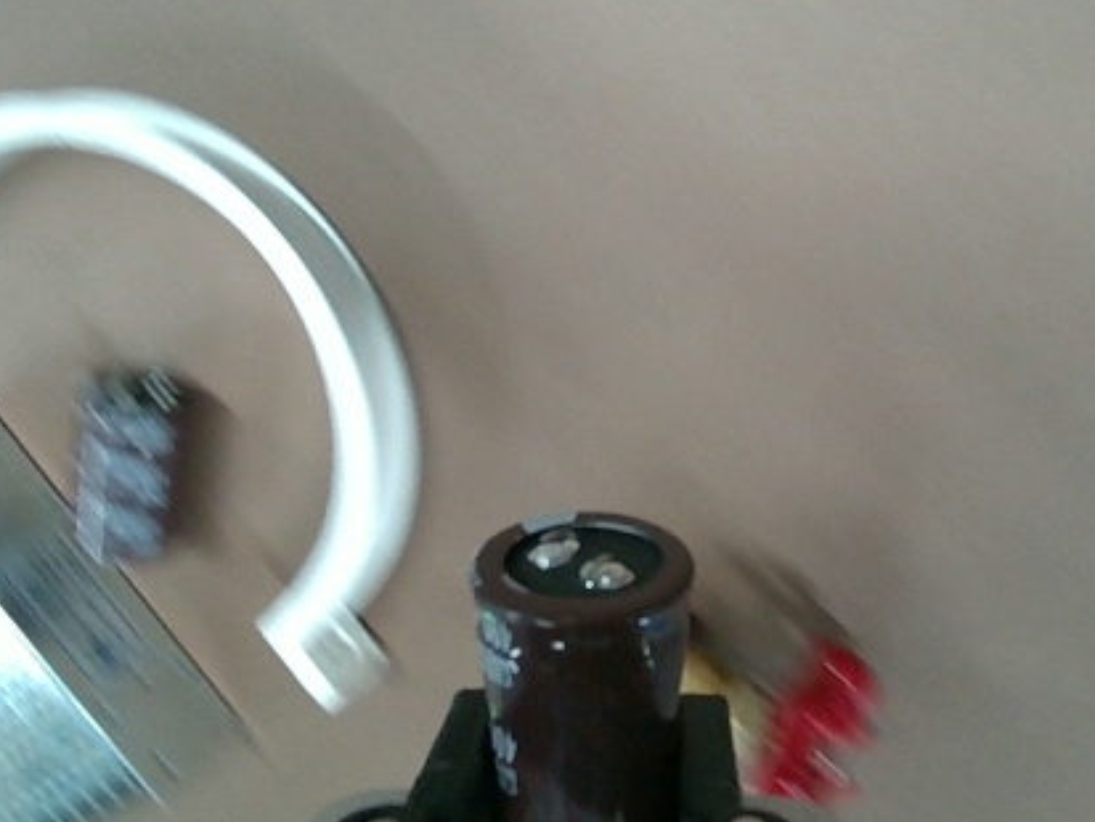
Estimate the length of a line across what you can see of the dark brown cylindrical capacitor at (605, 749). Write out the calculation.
Real size ≈ 2.4 cm
Opposite edges: (494, 749), (680, 749)
Apparent size = 680 − 494 = 186 px
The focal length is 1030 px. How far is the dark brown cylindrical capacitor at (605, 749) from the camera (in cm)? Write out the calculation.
Distance = focal length × real size ÷ apparent size = 1030 × 2.4 ÷ 186 = 13.3 cm
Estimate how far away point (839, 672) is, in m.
0.24
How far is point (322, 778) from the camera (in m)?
0.32
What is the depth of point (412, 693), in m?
0.30
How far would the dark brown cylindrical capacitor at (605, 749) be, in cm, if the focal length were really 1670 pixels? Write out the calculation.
Distance = focal length × real size ÷ apparent size = 1670 × 2.4 ÷ 186 = 21.5 cm
